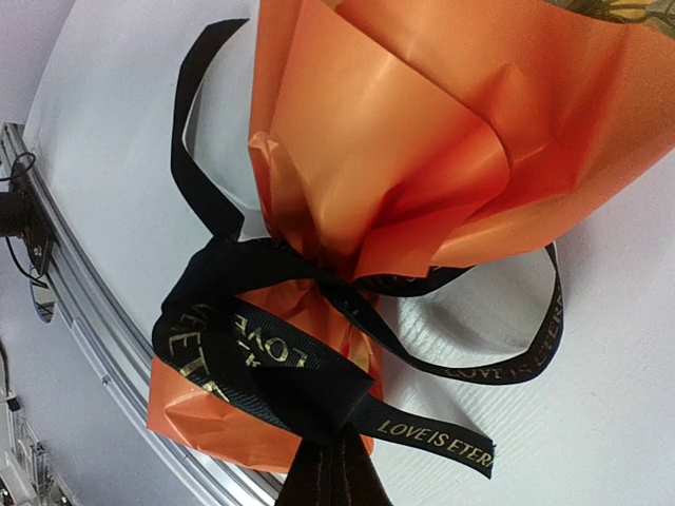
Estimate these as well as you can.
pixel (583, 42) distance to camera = 9.3 cm
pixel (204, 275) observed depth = 13.2 cm
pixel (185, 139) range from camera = 27.1 cm
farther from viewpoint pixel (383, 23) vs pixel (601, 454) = pixel (601, 454)
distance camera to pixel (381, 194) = 12.5 cm
